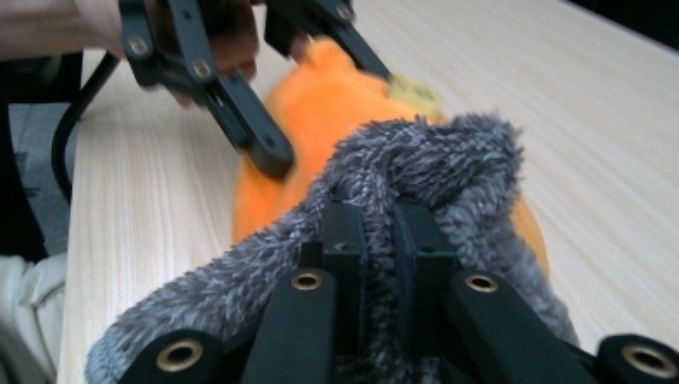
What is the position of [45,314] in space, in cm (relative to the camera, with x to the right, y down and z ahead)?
(-21.6, 9.0, 27.0)

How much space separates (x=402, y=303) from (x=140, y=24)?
0.137 metres

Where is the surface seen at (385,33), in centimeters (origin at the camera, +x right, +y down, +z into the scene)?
(5.3, -18.4, 43.6)

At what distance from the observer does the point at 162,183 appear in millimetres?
258

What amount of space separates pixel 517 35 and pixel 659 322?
35.9 centimetres

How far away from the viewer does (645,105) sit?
0.349m

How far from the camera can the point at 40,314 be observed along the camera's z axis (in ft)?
0.887

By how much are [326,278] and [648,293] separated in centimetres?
23.1

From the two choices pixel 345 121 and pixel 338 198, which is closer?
pixel 338 198

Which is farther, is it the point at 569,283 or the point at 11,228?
the point at 11,228

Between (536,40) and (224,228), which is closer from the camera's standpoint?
(224,228)

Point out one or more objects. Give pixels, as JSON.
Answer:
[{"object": "grey cloth", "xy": [435, 161]}]

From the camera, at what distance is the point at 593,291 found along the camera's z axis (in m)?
0.210

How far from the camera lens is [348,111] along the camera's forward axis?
4.98 inches

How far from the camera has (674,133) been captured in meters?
0.319

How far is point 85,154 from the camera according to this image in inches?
10.82

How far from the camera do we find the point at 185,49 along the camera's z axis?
0.129m

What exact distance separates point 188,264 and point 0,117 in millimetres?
272
